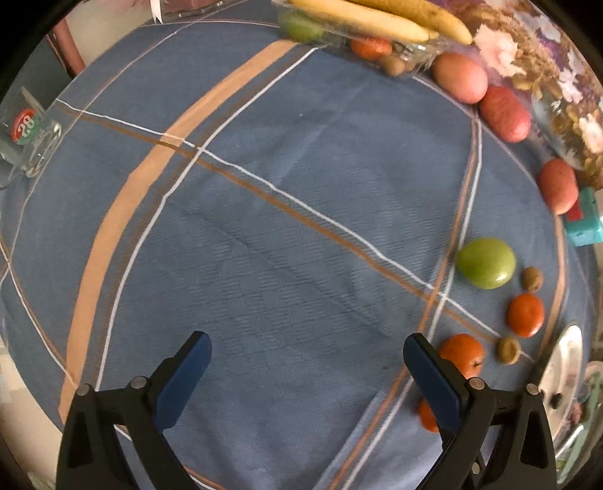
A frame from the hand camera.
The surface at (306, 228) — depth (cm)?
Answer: 13.3 cm
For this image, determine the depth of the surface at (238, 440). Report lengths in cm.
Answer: 10.9 cm
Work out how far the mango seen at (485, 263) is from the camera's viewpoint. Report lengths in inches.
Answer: 4.6 in
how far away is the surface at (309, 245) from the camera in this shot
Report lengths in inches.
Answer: 5.2 in
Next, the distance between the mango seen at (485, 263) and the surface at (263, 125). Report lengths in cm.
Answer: 17.8 cm
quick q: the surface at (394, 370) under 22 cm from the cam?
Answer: yes
